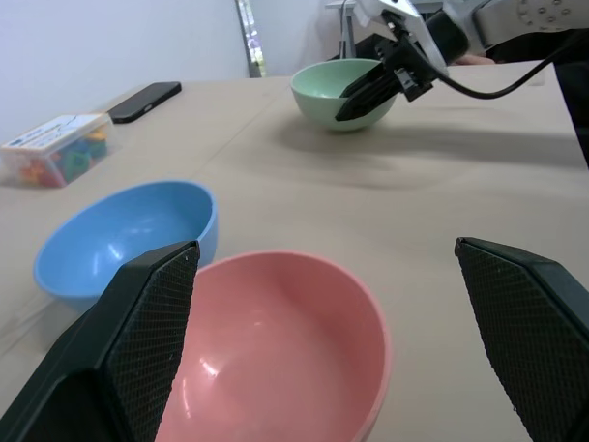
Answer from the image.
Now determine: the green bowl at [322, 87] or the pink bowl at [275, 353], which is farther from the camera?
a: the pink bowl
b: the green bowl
b: the green bowl
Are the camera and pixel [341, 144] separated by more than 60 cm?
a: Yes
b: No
b: No
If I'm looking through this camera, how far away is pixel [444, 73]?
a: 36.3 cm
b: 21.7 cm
a: 36.3 cm
